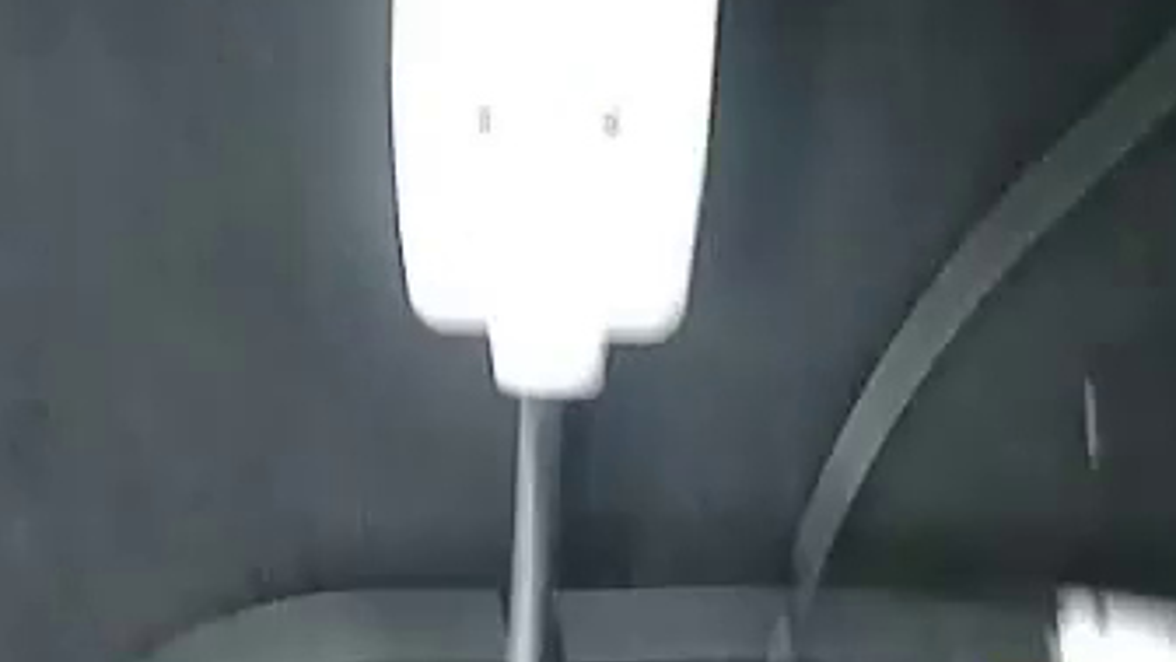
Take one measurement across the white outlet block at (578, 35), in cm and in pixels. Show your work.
Physical span ≈ 2.7 cm
Edge pixels: (394, 29), (716, 41)
Apparent span = √((716 − 394)² + (41 − 29)²) = 322 px
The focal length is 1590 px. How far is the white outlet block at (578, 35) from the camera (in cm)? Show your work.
Depth = focal length × physical span ÷ apparent span = 1590 × 2.7 ÷ 322 = 13.3 cm
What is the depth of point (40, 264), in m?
0.168
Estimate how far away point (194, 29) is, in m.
0.159
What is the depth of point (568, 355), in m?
0.149
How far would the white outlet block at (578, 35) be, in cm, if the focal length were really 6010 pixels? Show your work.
Depth = focal length × physical span ÷ apparent span = 6010 × 2.7 ÷ 322 = 50.4 cm
